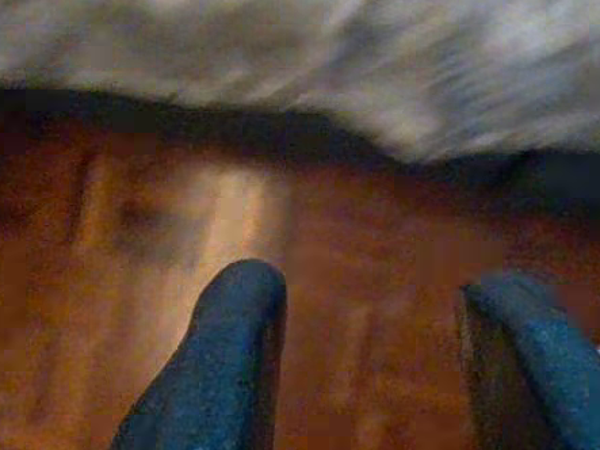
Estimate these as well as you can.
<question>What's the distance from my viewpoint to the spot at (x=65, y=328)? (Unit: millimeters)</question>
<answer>Approximately 820 millimeters.</answer>
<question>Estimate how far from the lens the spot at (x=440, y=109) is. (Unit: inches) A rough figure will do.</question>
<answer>About 14 inches.</answer>
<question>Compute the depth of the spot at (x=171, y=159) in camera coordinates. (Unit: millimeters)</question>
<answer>802 millimeters or so.</answer>
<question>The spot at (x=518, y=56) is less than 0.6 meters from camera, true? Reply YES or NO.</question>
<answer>YES.</answer>
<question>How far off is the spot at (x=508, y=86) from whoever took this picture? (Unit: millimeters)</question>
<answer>312 millimeters from the camera.</answer>
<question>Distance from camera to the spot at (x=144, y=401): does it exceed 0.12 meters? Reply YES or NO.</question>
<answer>NO.</answer>
